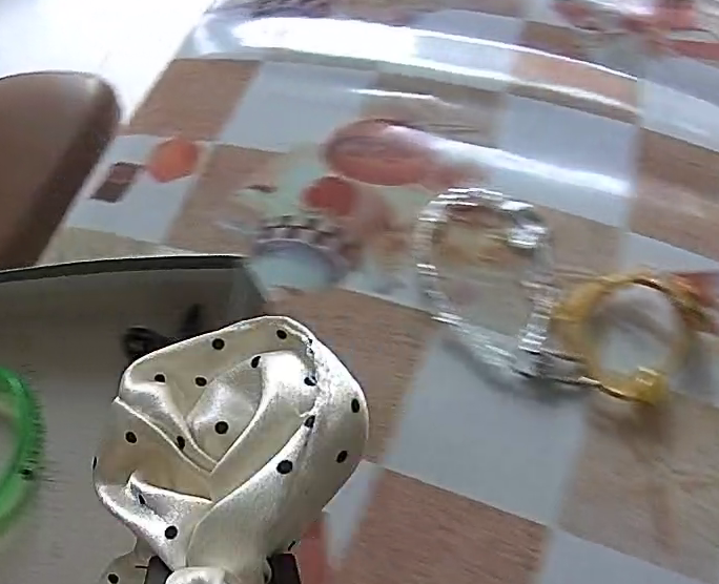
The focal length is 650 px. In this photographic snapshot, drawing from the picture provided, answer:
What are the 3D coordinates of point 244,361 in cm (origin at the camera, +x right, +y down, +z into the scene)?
(-2.1, 1.3, 11.5)

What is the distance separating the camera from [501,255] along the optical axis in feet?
0.86

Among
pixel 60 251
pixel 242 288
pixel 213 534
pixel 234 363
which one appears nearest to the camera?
pixel 213 534

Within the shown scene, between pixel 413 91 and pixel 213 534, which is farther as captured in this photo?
pixel 413 91

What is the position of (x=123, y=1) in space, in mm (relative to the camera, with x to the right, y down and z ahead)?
(-555, -778, 1480)

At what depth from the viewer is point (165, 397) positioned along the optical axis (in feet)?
0.38

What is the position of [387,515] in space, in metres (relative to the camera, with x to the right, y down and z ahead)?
(0.011, 0.077, 0.218)

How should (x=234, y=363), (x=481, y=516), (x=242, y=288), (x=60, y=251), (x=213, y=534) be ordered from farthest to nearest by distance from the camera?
(x=60, y=251) → (x=242, y=288) → (x=481, y=516) → (x=234, y=363) → (x=213, y=534)

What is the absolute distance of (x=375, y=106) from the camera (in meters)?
0.32

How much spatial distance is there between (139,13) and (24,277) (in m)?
1.41

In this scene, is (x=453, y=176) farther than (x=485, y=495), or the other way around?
(x=453, y=176)

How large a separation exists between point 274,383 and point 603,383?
6.55 inches

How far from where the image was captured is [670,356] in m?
0.23

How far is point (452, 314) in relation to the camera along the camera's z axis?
0.831 ft

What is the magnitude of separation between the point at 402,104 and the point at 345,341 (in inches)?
5.17

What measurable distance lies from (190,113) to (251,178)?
0.217 feet

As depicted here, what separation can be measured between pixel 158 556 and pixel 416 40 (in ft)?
1.01

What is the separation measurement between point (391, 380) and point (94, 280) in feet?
0.42

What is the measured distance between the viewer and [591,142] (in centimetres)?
28.7

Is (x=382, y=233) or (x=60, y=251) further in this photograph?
(x=60, y=251)

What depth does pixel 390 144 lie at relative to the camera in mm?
302

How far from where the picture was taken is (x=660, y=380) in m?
0.22

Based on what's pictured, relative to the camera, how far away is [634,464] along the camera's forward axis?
21.4 cm
